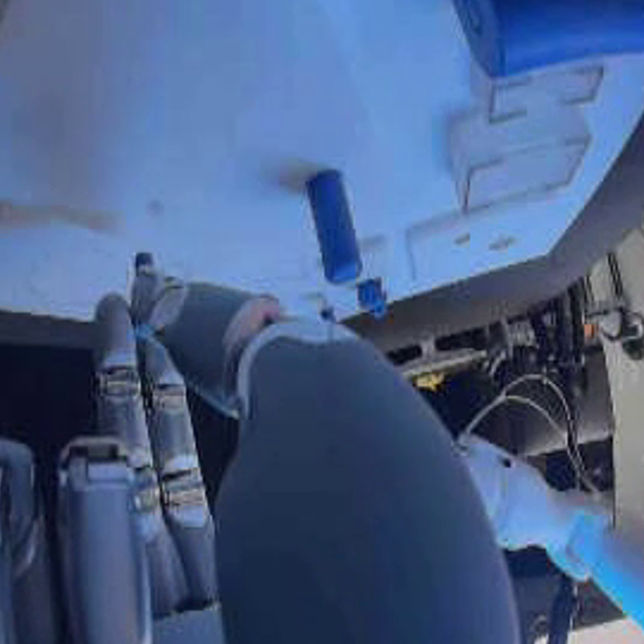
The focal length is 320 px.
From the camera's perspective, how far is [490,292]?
0.457m

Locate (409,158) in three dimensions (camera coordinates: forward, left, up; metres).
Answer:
(0.161, -0.046, 0.067)

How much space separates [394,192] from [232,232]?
0.094 meters

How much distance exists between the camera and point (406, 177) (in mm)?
176

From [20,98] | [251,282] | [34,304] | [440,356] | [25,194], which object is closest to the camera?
[20,98]

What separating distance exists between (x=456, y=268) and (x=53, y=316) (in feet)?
1.175

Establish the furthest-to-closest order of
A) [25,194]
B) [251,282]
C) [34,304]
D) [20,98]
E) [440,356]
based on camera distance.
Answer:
[440,356]
[251,282]
[34,304]
[25,194]
[20,98]

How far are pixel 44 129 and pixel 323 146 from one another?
11.1 centimetres

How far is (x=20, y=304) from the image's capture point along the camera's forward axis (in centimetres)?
14.7

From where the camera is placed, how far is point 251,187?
15.1cm

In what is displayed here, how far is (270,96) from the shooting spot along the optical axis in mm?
110

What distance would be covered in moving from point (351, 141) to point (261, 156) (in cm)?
4.1

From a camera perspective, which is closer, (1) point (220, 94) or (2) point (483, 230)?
(1) point (220, 94)

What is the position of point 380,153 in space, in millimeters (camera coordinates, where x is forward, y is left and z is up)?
(154, -30, 65)

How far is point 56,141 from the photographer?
0.273 ft

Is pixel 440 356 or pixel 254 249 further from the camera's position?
pixel 440 356

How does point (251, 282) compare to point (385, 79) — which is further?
point (251, 282)

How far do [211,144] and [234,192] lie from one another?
31mm

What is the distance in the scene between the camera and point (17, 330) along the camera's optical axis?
17.9 cm

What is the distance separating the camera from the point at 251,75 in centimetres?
10.0

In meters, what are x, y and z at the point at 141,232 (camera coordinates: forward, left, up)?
(0.148, 0.090, 0.041)

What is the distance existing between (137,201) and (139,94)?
0.051m

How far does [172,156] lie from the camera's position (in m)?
0.116
